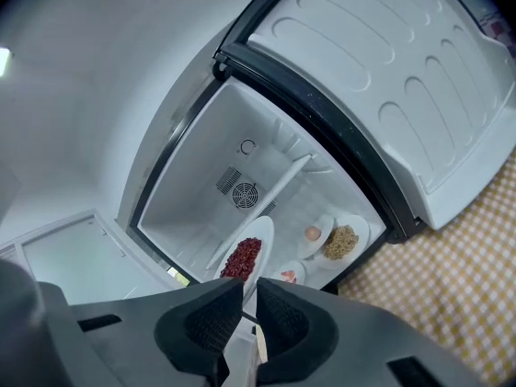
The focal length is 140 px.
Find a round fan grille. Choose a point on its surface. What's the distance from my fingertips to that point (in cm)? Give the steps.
Where the fingertips would meet: pixel (241, 277), depth ≈ 10.7 cm
Round fan grille: pixel (245, 196), depth ≈ 43.7 cm
Ahead = object depth - fingertip depth = 43.7 - 10.7 = 33.0 cm
Right of the fingertips ≈ -1.0 cm
Down from the fingertips ≈ -10.3 cm
Distance = sqrt(ahead^2 + right^2 + down^2) = sqrt(33.0^2 + (-1.0)^2 + (-10.3)^2) = 34.6 cm
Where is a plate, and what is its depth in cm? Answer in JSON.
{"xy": [360, 225], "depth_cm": 27.0}
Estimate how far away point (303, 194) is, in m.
0.420
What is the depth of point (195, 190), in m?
0.420
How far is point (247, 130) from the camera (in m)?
0.378
